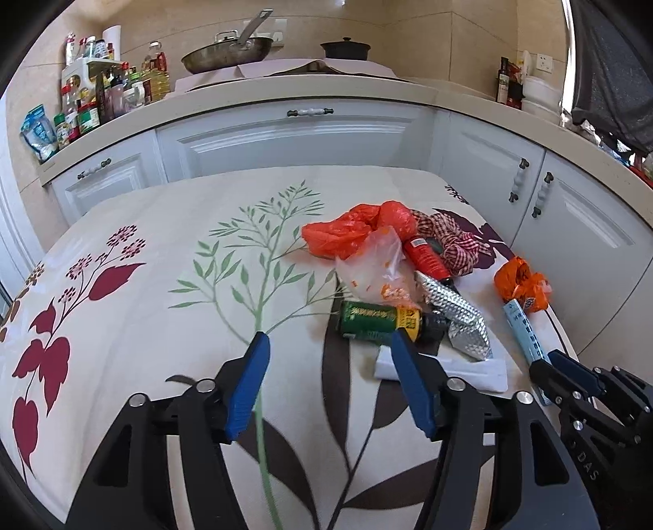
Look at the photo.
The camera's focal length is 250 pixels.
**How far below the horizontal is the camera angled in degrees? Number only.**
41

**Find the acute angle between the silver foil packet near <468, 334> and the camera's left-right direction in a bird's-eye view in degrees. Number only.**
52

